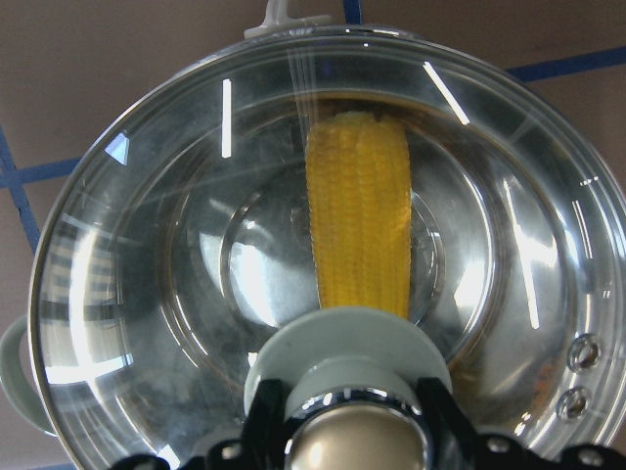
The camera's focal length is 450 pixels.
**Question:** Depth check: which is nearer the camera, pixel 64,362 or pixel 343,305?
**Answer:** pixel 64,362

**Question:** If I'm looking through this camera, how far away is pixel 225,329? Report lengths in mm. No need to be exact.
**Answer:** ~268 millimeters

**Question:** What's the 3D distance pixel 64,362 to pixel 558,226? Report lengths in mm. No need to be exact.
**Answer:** ~210 millimeters

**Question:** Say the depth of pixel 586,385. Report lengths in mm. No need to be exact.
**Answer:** ~193 millimeters

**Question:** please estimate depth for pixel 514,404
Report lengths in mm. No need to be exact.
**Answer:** ~220 millimeters

